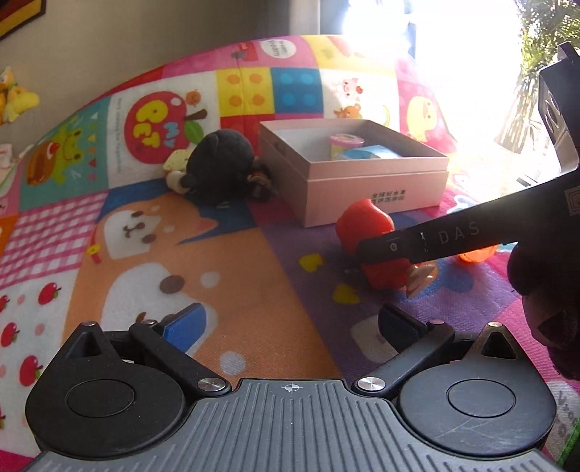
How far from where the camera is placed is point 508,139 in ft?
3.990

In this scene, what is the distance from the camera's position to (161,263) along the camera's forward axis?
23.0 cm

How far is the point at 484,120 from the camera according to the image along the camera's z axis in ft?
4.632

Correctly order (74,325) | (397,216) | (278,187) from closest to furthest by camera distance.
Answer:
(74,325) < (397,216) < (278,187)

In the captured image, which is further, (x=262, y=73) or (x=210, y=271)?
(x=262, y=73)

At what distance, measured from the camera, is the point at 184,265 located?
230 mm

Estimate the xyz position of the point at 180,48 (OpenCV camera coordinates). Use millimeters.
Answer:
(-508, -882, 946)

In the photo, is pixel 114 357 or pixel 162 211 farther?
pixel 162 211

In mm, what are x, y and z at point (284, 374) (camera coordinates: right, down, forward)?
(-4, 82, 151)

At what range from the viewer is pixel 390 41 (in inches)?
21.03

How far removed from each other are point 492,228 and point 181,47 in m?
1.363

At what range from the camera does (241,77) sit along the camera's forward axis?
422 mm

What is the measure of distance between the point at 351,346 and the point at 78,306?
229mm

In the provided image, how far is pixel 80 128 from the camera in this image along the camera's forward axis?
0.339 m

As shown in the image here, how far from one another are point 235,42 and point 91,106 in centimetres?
97.1

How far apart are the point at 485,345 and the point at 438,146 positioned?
67.4 cm

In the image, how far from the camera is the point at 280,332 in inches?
7.01
